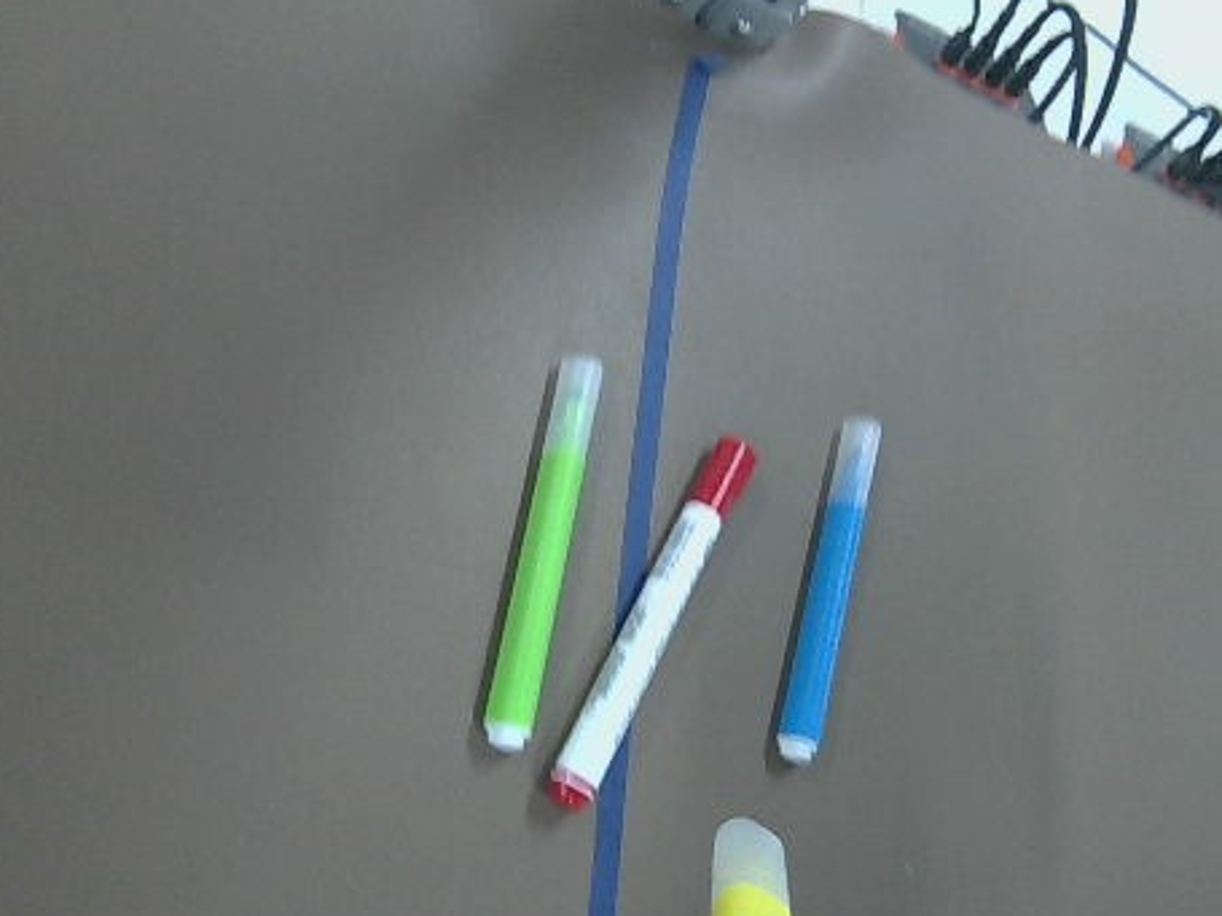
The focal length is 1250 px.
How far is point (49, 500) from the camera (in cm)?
35.5
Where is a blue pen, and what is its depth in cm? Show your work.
Position in the image: (858, 449)
Edge pixels: (794, 761), (862, 418)
Size in pixels = √((862 - 794)² + (761 - 418)²) = 350 px
True size ≈ 13.8 cm
Depth = focal length · true size / size in pixels = 1250 · 13.8 / 350 = 49.3 cm
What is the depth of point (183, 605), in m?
0.37
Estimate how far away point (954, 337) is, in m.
0.54
